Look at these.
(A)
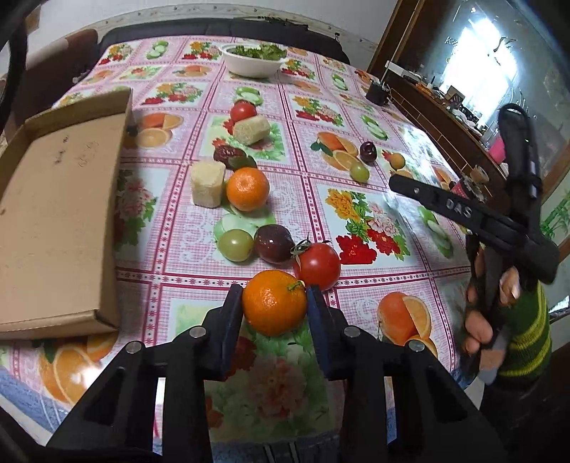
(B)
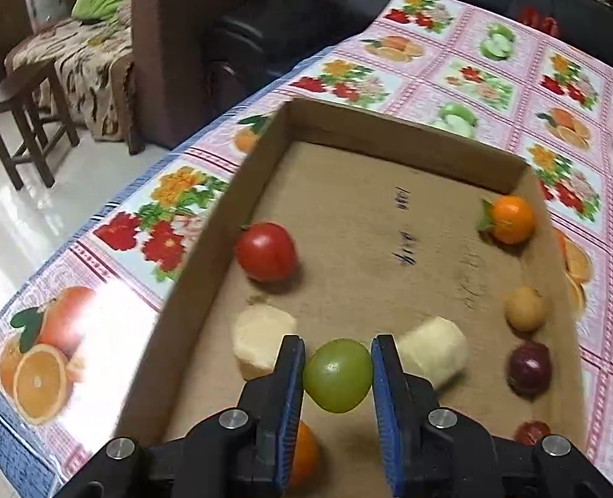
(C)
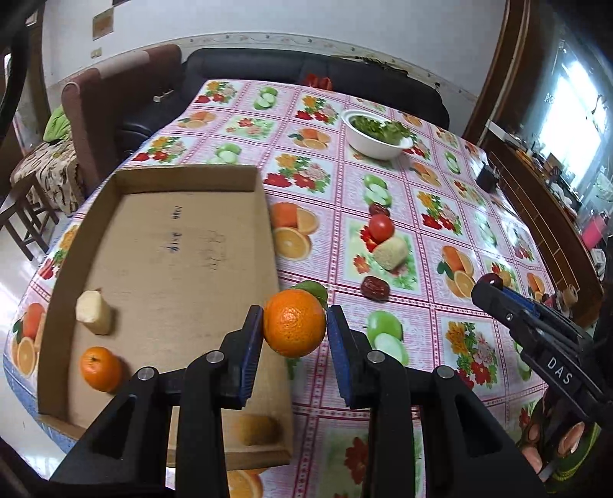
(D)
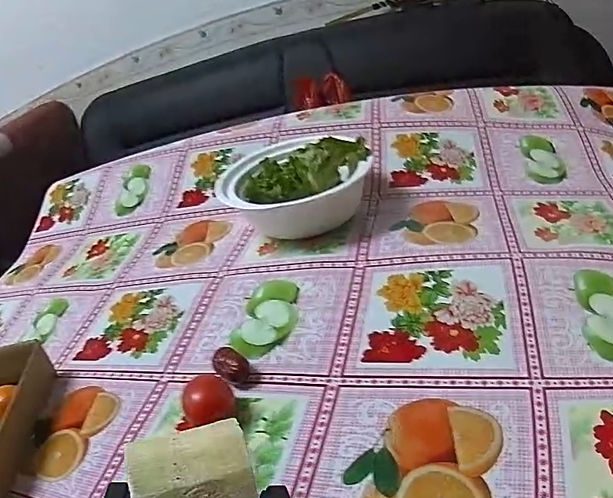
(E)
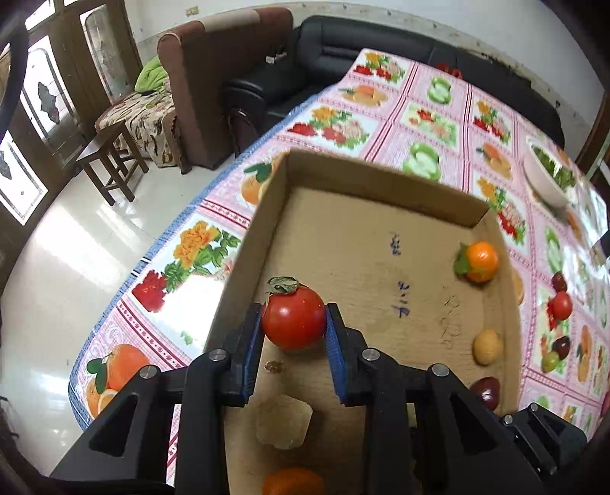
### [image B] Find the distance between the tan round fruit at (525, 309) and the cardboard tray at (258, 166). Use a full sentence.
Measured in 3D, the distance from the tan round fruit at (525, 309) to the cardboard tray at (258, 166) is 19.4 cm.

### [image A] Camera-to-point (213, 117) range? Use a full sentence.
The distance between the lens and point (213, 117) is 25.5 cm.

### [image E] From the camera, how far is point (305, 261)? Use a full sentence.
Judging by eye, point (305, 261) is 17.2 cm from the camera.

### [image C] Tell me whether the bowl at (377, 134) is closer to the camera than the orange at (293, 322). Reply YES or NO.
NO

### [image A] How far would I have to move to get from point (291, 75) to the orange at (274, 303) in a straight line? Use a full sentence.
Point (291, 75) and the orange at (274, 303) sit about 53.3 cm from each other.

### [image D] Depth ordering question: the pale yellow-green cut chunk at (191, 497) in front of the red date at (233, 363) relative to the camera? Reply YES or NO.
YES

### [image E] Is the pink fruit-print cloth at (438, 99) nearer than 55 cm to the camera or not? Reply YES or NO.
YES

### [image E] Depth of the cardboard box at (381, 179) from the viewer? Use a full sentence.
The camera's distance to the cardboard box at (381, 179) comes out to 18.3 cm.

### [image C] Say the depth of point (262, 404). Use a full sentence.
The camera sees point (262, 404) at a depth of 14.9 cm.

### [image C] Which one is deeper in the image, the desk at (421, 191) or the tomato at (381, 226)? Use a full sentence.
Of the tomato at (381, 226) and the desk at (421, 191), the more distant from the viewpoint is the desk.

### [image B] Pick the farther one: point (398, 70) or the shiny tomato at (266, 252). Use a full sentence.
Between point (398, 70) and the shiny tomato at (266, 252), the object deeper in the scene is point (398, 70).

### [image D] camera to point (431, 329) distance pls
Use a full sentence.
The depth of point (431, 329) is 30.6 cm.

